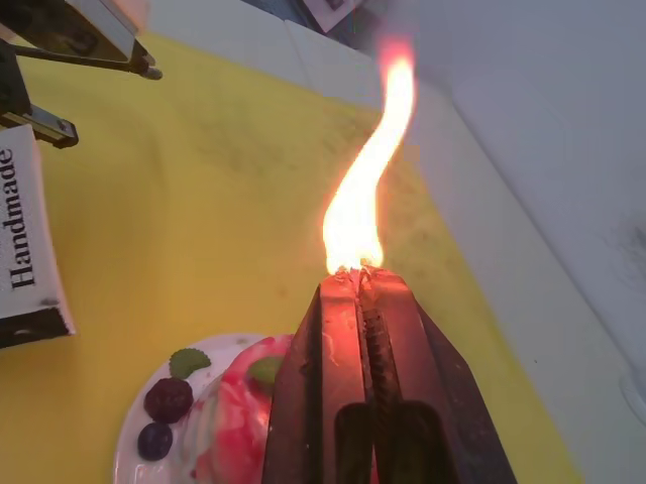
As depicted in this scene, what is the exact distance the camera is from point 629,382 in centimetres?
46.5

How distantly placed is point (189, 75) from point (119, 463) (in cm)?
31.9

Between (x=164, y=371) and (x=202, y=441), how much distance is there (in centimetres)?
4.9

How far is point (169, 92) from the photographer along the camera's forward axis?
330 millimetres

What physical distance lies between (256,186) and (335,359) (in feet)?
0.871

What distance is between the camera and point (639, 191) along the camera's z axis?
0.531 m

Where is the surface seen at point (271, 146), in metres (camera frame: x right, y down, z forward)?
(-0.047, -0.085, 0.359)

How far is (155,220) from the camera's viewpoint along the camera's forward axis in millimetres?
245

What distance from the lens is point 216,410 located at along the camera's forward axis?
5.72 inches

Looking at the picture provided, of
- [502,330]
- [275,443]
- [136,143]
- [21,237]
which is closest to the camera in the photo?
[275,443]

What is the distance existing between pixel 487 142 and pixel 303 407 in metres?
0.762

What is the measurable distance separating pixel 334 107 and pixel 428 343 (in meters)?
0.441

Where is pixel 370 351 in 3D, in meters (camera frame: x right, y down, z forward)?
(0.009, 0.020, 0.071)

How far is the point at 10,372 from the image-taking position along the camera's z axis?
0.526 ft

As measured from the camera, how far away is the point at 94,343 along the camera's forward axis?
0.603 ft

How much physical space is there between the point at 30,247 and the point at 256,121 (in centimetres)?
26.8

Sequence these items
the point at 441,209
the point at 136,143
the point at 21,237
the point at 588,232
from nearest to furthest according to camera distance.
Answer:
the point at 21,237
the point at 136,143
the point at 441,209
the point at 588,232

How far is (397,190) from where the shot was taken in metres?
0.431

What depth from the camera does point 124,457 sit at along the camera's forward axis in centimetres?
15.8

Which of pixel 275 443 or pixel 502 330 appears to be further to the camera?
pixel 502 330

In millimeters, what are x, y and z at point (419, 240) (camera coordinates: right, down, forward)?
(97, 1, 393)

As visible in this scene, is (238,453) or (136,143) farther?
(136,143)

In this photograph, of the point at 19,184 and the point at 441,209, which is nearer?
the point at 19,184
